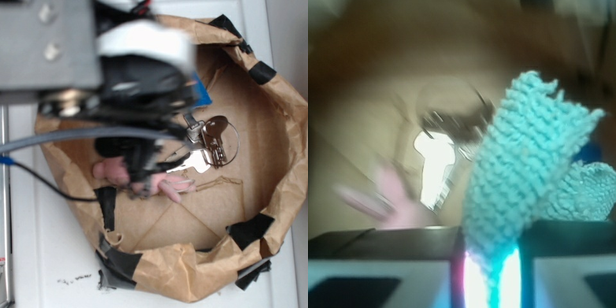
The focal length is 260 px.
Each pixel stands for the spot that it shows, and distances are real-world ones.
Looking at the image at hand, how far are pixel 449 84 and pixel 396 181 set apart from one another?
8.4 centimetres

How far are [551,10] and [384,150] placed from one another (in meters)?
0.143

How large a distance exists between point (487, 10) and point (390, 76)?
3.50 inches

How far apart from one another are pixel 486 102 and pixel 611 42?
0.100m

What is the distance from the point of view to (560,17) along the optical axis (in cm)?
12.9

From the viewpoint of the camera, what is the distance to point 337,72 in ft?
0.636

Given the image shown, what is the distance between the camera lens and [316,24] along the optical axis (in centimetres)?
12.8

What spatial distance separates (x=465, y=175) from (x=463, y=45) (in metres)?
0.097

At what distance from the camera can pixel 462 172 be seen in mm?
195

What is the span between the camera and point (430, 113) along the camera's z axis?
0.658 ft

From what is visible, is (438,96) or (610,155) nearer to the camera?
(610,155)

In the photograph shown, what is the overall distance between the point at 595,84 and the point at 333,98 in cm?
20.2

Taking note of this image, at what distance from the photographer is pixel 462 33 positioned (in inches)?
7.23

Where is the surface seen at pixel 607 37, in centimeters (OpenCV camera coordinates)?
(7.1, -5.8, 11.9)

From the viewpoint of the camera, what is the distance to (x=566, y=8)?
12.1cm

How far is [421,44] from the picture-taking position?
0.623ft

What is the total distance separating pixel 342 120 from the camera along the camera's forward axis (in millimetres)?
200

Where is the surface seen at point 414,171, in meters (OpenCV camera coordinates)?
(-0.035, 0.013, 0.194)

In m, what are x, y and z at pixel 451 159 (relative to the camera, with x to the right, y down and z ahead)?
(-0.008, 0.004, 0.194)
